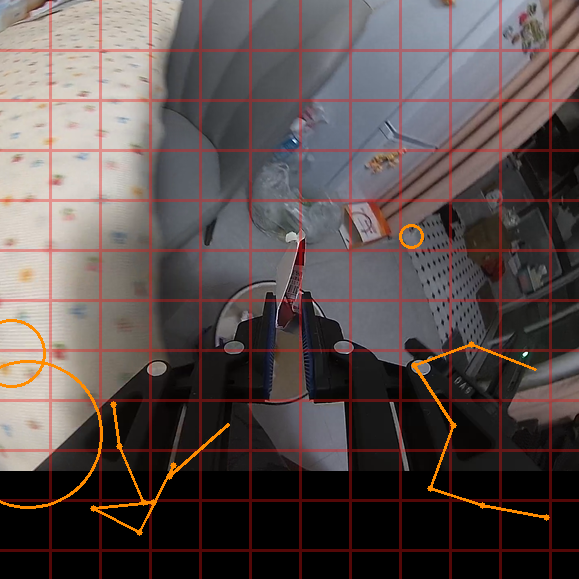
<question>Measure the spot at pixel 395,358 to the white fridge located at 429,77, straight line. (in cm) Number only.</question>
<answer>122.1</answer>
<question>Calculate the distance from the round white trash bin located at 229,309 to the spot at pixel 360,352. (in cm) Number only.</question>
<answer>39.6</answer>
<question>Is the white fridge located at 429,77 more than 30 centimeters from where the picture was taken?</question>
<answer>Yes</answer>
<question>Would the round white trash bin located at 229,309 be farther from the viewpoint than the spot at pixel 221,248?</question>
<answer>No</answer>
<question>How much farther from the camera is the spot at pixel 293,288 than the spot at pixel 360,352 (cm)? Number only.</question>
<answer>4.0</answer>
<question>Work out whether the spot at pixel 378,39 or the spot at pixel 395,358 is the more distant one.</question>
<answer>spot at pixel 395,358</answer>
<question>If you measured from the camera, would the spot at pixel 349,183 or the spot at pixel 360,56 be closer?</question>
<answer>spot at pixel 360,56</answer>
